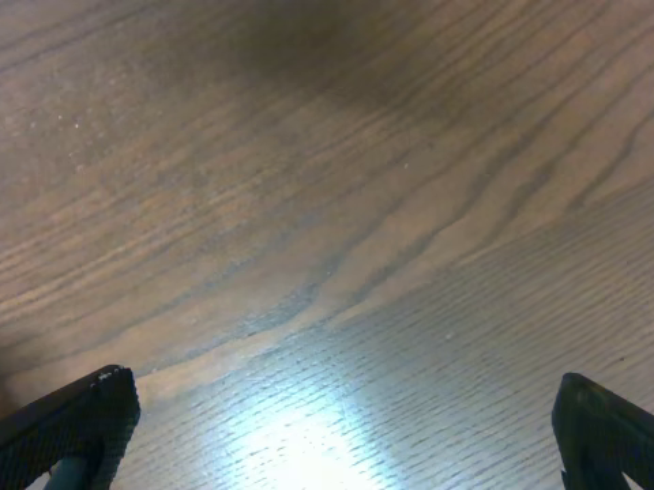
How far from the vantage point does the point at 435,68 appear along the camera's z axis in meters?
0.226

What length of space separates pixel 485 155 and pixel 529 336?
0.330ft

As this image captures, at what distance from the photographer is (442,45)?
0.225 meters

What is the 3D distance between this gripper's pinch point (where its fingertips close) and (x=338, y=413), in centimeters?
15.6

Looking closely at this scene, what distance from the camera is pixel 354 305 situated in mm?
236

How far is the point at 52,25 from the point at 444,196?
8.63 inches

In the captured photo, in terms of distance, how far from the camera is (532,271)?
0.767 feet

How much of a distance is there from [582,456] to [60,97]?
26.3cm

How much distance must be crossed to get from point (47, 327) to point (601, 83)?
0.321 metres

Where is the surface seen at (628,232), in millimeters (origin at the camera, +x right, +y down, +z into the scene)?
(163, -7, 232)

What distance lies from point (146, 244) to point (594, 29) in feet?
0.853

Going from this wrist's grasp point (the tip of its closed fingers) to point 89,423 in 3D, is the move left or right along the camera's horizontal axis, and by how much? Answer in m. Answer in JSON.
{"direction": "left", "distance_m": 0.046}

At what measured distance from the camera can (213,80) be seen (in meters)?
0.228

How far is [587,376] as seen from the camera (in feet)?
0.781

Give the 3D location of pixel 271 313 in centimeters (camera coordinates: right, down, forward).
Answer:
(-2.9, 3.7, 23.6)

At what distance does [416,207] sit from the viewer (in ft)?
0.760

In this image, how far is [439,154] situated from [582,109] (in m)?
0.079

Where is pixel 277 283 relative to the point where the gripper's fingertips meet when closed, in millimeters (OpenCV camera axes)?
(-29, -14, 140)

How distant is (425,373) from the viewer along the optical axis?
0.238m

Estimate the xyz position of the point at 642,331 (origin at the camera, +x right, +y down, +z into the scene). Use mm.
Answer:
(173, 48, 236)

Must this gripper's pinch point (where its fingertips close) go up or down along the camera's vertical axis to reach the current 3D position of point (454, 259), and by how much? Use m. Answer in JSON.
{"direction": "up", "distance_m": 0.027}

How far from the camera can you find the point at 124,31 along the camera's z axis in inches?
8.89
